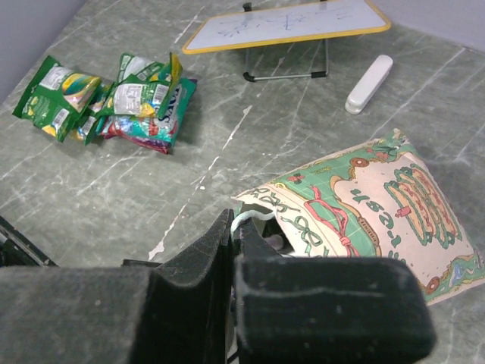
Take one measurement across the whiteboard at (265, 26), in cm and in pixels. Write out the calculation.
True span ≈ 29.6 cm
Edge pixels: (194, 35), (380, 13)
Apparent span = sqrt((380 - 194)^2 + (35 - 13)^2) = 187 px
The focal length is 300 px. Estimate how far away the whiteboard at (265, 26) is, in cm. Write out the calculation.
Distance = focal length * true span / apparent span = 300 * 29.6 / 187 = 47.5 cm
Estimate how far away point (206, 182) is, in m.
0.524
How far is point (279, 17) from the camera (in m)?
0.513
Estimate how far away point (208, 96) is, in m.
0.570
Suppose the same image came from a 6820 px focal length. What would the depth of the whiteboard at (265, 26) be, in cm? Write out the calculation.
Distance = focal length * true span / apparent span = 6820 * 29.6 / 187 = 1079.5 cm
